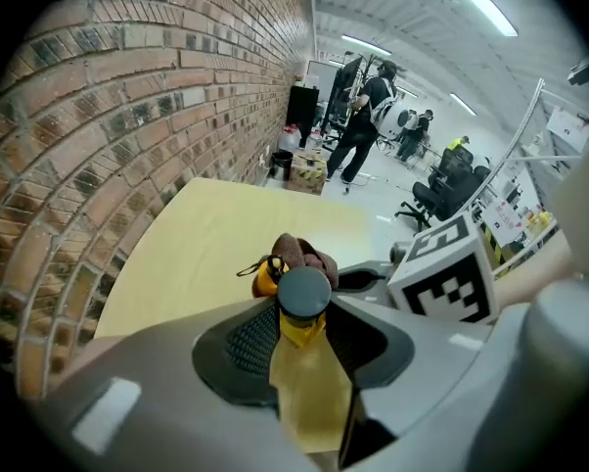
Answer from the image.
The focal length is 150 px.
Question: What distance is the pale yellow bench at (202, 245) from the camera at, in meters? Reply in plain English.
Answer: The estimated depth of the pale yellow bench at (202, 245) from the camera is 0.310 m.

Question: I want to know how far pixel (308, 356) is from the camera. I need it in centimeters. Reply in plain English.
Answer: Pixel (308, 356) appears at a camera distance of 21.5 cm.

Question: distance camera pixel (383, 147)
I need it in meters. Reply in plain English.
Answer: In this image, the depth of pixel (383, 147) is roughly 3.520 m.

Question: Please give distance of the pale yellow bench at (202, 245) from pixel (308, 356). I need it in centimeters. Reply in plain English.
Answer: The Euclidean distance from the pale yellow bench at (202, 245) to pixel (308, 356) measures 31.2 cm.

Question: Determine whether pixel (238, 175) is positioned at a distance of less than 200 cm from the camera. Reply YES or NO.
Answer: YES

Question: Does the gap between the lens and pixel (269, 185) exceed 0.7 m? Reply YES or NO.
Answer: YES

